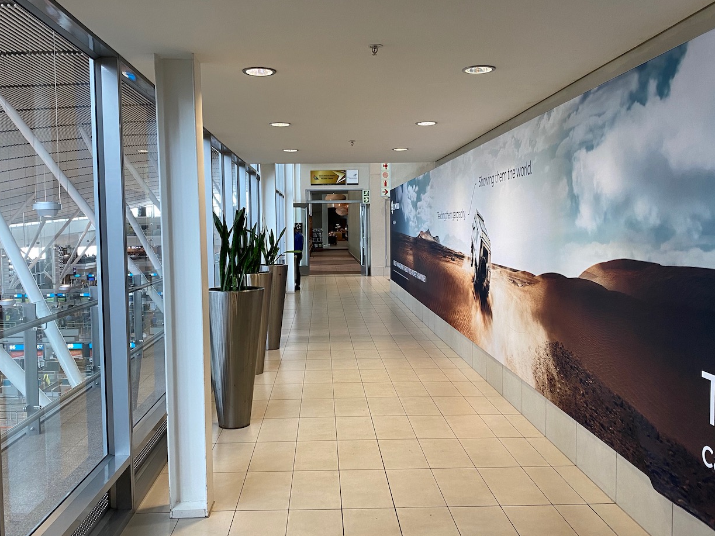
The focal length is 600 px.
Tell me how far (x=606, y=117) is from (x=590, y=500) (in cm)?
213

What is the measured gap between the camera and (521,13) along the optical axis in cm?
260

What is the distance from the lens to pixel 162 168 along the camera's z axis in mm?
3146

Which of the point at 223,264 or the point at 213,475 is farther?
the point at 223,264

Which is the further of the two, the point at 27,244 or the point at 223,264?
the point at 223,264

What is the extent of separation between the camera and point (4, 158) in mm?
2130

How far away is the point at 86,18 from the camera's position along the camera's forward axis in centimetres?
256

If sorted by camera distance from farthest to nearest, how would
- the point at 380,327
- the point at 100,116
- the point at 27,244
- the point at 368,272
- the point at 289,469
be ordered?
the point at 368,272 > the point at 380,327 > the point at 289,469 > the point at 100,116 > the point at 27,244

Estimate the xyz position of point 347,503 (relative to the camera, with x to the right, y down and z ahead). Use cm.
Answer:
(-6, 132, 334)

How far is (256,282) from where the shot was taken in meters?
5.59

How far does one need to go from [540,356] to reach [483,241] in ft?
5.93

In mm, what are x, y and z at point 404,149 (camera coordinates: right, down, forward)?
(577, -1467, 7464)

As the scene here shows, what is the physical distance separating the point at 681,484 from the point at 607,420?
684 millimetres

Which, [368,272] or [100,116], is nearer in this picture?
[100,116]

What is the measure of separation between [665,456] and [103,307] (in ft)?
9.44

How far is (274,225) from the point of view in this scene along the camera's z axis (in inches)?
484

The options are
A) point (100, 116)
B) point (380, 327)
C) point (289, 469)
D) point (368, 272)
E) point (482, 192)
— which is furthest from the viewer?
point (368, 272)

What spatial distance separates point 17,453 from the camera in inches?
88.1

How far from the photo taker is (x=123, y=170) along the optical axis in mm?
3200

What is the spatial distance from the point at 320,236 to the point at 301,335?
2207 cm

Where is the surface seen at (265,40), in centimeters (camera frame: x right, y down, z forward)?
(-45, -110, 290)

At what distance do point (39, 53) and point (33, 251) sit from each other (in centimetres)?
90

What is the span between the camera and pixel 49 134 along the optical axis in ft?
8.57
